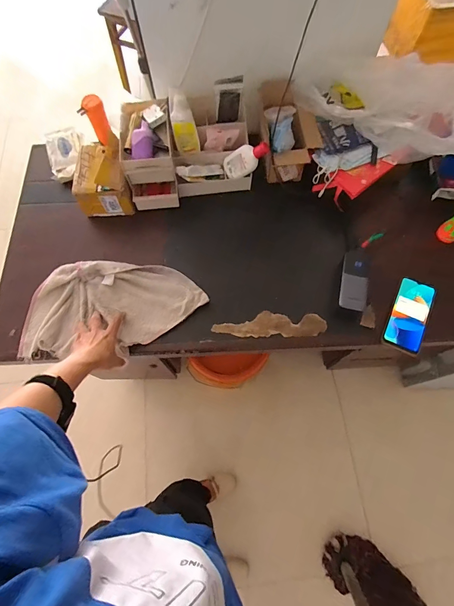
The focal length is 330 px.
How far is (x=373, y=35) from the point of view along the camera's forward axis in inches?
28.16

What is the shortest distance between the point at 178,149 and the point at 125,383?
0.893 metres

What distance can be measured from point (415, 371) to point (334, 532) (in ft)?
2.125

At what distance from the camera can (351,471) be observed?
1228 millimetres

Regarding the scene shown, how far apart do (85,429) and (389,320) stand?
1.053m

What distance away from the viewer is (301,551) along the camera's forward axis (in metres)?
1.156

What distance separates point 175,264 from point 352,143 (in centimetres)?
51.9

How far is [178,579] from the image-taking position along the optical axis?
0.306 meters

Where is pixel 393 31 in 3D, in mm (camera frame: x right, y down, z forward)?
(514, -836, 1011)

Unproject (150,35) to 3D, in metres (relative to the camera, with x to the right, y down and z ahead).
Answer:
(-0.150, -0.529, 0.648)

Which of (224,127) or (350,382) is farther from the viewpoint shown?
(350,382)

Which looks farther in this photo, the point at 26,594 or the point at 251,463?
the point at 251,463

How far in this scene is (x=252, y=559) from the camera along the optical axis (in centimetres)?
114.2

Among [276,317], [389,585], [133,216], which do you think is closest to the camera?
[276,317]

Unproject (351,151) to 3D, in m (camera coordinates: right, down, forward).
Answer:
(0.280, -0.342, 0.738)

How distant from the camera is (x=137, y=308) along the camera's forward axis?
2.325 ft

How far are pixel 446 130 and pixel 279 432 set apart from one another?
44.59 inches

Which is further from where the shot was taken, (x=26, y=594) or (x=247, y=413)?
(x=247, y=413)

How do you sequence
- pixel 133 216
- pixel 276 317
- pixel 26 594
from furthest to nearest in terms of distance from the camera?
pixel 133 216
pixel 276 317
pixel 26 594

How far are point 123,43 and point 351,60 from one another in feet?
4.978

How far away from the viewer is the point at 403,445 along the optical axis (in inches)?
48.11

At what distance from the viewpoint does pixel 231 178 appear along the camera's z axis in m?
0.782

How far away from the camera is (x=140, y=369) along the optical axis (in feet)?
4.315
